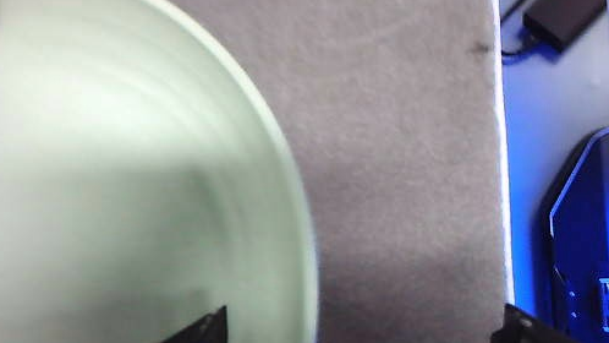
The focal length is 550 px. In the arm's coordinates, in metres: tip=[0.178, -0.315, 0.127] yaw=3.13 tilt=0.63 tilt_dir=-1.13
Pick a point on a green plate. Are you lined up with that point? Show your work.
Green plate: pixel (69, 147)
Going straight down, the gripper lands at: (445, 324)
Offset right in the picture ~ -0.118 m
Offset up in the picture ~ 0.064 m
Picture right, in the arm's axes = (cos(yaw), sin(yaw)) = (cos(3.13), sin(3.13)) = (-1.000, 0.012)
Picture up, in the arm's axes = (-sin(yaw), cos(yaw)) = (-0.012, -1.000)
Move = offset right * picture right + offset up * picture up = -0.118 * (-1.000, 0.012) + 0.064 * (-0.012, -1.000) = (0.117, -0.065) m
Target = tip + move = (0.178, -0.315) + (0.117, -0.065) = (0.295, -0.380) m
Distance to move = sqrt(0.117**2 + (-0.065)**2) = 0.134 m
Lined up (within 0.02 m)? 0.134 >= 0.02, so no
